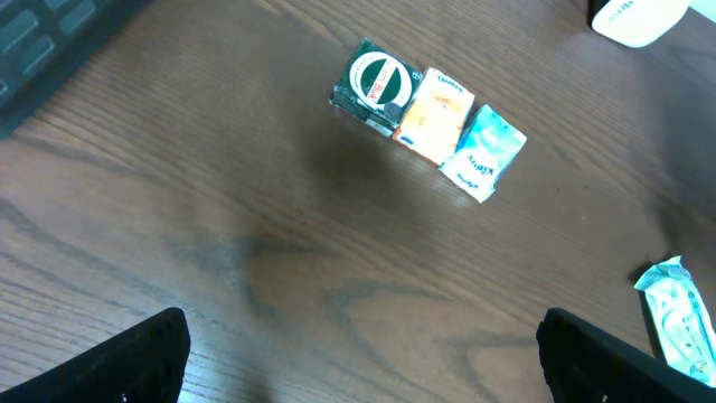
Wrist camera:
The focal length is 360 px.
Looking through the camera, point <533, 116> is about 15 in away.
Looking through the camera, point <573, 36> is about 17 in away.
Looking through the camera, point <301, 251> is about 11 in away.
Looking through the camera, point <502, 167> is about 13 in away.
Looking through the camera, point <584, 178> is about 15 in away.
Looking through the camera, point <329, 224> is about 11 in away.
